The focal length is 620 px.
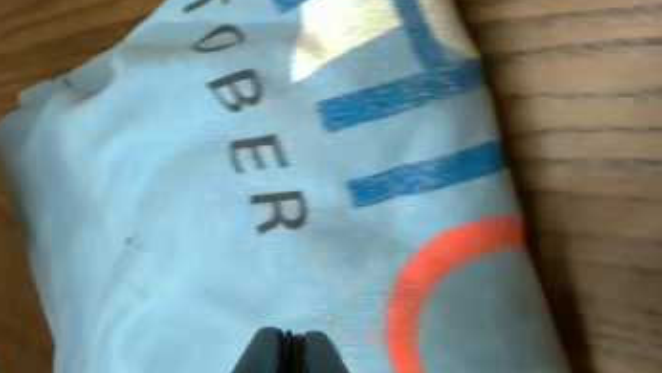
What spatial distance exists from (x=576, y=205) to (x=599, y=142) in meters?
0.018

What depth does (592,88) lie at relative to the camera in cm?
16.1

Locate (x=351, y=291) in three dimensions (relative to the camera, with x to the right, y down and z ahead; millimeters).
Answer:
(5, 27, 163)

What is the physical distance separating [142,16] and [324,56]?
111 millimetres

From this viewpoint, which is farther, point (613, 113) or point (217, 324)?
point (217, 324)

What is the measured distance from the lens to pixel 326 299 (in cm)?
16.7

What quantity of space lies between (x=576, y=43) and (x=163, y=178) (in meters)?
0.127

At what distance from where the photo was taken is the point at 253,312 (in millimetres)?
185

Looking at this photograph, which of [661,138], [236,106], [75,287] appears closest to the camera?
[661,138]

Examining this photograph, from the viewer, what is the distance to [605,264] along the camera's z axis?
6.57 inches

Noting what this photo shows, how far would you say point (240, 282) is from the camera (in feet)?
0.608

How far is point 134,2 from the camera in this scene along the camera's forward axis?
243 mm

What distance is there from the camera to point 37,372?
0.319 meters

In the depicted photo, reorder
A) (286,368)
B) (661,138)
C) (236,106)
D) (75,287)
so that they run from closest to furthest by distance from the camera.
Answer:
(286,368) < (661,138) < (236,106) < (75,287)

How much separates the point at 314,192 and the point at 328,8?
50mm

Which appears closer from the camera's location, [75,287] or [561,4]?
[561,4]

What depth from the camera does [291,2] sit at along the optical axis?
0.557 ft

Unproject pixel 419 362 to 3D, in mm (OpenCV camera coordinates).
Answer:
(21, 43, 157)

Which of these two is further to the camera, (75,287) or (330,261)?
(75,287)

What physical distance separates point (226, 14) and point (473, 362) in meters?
0.117

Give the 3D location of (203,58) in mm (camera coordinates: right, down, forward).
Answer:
(-38, -38, 181)

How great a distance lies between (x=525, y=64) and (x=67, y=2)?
201 millimetres

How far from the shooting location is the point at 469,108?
0.155 m
